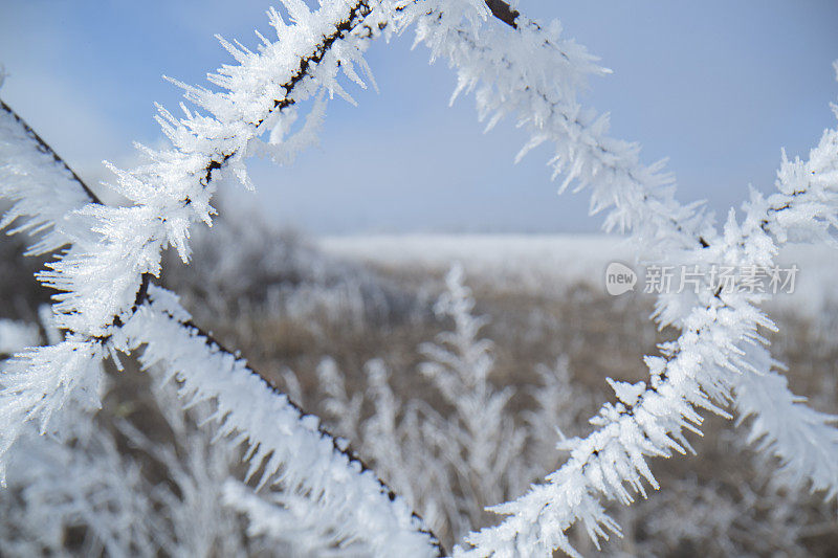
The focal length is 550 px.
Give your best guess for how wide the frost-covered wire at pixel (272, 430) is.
1.2 centimeters.
